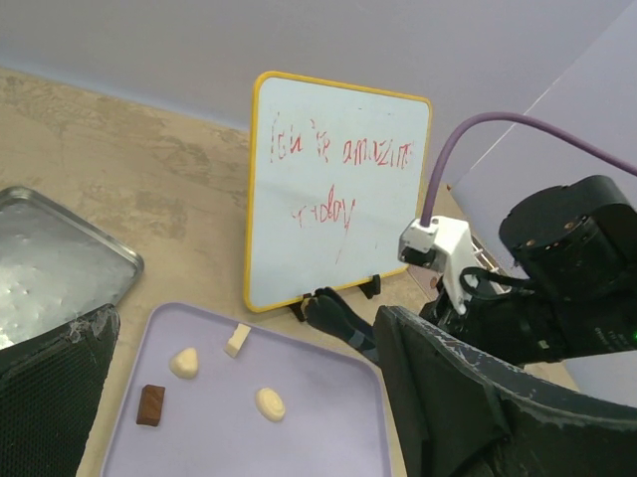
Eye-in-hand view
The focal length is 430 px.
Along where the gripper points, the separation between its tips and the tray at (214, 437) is 6.0 cm.
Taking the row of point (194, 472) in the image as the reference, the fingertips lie above it.
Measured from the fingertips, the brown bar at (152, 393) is 30.8 cm away.
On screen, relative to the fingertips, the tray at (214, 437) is lower.
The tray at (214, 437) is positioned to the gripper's left.
